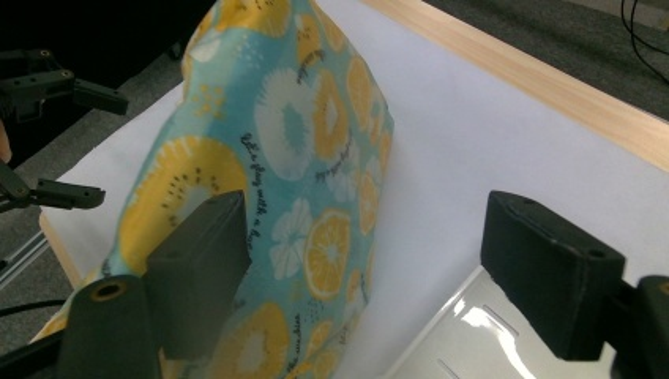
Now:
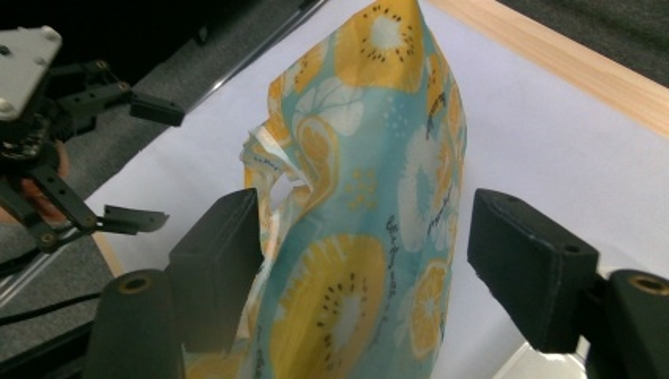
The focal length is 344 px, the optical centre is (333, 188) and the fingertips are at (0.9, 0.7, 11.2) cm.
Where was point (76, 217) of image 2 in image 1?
[7, 188]
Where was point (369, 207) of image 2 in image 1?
[216, 116]
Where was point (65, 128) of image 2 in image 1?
[3, 108]
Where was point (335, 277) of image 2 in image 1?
[181, 168]
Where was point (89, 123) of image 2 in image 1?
[33, 110]
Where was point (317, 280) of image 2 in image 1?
[165, 171]
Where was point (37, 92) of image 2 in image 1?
out of view
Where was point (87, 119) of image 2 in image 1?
[30, 103]
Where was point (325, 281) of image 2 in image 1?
[172, 172]
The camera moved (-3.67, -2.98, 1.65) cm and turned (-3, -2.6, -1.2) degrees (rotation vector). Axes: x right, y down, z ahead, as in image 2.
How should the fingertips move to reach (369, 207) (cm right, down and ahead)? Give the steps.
Match in image 1: (216, 116)
Lens distortion: small
With the camera's turn undone = (216, 116) rotated by (3, 2.6, 1.2) degrees = (234, 96)
Parallax in x = 234 - 369 = -135 px
Pixels from centre = 234 - 333 = -99 px
Depth = (focal length * move right - pixels from centre * move ahead) / parallax = (344 * (-3.67) - (-99) * 1.65) / (-135) = (-1262.48 - (-163.35)) / (-135) = -1099.13 / (-135) = 8.1 cm
Right of the camera = (x - centre x) * depth / focal length = (369 - 333) * 8.1 / 344 = 0.8 cm
Down from the camera = (y - centre y) * depth / focal length = (207 - 188) * 8.1 / 344 = 0.4 cm
From the fingertips = (right, down, depth) - fingertips = (0.8, 0.4, 8.1) - (0.9, 0.7, 11.2) = (-0.1, -0.3, -3.1) cm
If I closed now, would that point be between the fingertips? maybe
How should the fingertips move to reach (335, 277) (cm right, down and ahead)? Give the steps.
Match in image 1: (181, 168)
Lens distortion: small
With the camera's turn undone = (181, 168) rotated by (3, 2.6, 1.2) degrees = (199, 147)
Parallax in x = 199 - 335 = -136 px
Pixels from centre = 199 - 333 = -134 px
Depth = (focal length * move right - pixels from centre * move ahead) / parallax = (344 * (-3.67) - (-134) * 1.65) / (-136) = (-1262.48 - (-221.1)) / (-136) = -1041.38 / (-136) = 7.7 cm
Right of the camera = (x - centre x) * depth / focal length = (335 - 333) * 7.7 / 344 = 0.0 cm
Down from the camera = (y - centre y) * depth / focal length = (277 - 188) * 7.7 / 344 = 2.0 cm
From the fingertips = (right, down, depth) - fingertips = (0.0, 2.0, 7.7) - (0.9, 0.7, 11.2) = (-0.9, 1.3, -3.5) cm
If I closed now, would that point be between the fingertips? maybe
